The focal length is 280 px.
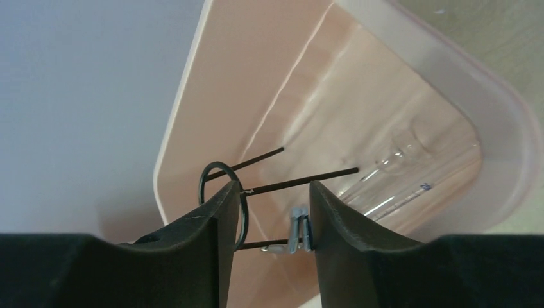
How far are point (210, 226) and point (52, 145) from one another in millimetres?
372

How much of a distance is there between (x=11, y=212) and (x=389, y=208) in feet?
1.709

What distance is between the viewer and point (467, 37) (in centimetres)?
20.6

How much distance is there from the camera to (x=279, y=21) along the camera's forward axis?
0.769 feet

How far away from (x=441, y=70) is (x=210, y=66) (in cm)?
19.1

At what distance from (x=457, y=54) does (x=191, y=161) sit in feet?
0.926

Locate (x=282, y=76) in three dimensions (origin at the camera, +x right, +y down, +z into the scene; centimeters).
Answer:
(0.5, -8.5, 28.7)

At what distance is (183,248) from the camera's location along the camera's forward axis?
0.064 metres

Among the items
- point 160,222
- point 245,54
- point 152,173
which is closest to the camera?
point 245,54

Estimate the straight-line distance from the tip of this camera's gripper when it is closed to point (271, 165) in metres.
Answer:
0.228

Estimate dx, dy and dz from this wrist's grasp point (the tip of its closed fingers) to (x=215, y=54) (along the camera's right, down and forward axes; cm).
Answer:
(-5.0, -10.1, 8.1)

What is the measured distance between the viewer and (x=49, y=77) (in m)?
0.281

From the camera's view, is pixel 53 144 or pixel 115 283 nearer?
pixel 115 283

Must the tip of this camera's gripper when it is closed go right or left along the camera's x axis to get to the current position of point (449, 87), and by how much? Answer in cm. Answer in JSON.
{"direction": "right", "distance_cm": 5.8}

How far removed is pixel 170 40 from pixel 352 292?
0.329 m

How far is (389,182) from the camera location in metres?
0.257

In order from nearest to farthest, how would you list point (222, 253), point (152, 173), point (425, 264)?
point (425, 264) < point (222, 253) < point (152, 173)

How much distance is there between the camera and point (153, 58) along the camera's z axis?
322 millimetres

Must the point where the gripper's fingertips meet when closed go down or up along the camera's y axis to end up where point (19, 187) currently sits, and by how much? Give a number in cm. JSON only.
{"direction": "down", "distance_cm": 2.4}

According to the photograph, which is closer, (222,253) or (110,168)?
(222,253)

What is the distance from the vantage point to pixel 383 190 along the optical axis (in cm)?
26.2

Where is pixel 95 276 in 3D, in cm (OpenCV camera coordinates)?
(-2.5, 1.6, 3.8)

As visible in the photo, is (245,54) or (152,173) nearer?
(245,54)

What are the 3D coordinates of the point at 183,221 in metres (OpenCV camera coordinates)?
(-0.031, 0.021, 0.092)

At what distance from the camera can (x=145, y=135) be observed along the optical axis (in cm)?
41.5

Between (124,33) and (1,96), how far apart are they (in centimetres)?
13.5

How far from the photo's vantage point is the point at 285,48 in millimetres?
260
